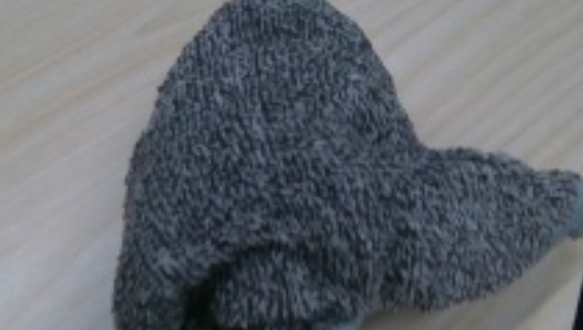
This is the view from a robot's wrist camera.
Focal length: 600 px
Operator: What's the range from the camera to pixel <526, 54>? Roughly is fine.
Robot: 25 centimetres.
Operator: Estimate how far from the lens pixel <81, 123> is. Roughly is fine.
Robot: 21 centimetres.
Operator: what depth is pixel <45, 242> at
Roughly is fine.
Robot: 19 centimetres.
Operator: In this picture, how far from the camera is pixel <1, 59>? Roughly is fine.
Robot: 23 centimetres.
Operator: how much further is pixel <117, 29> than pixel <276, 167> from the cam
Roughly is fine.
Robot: 10 centimetres.
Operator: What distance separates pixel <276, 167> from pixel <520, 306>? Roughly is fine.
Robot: 10 centimetres.
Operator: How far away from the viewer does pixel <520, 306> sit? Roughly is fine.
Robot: 19 centimetres.
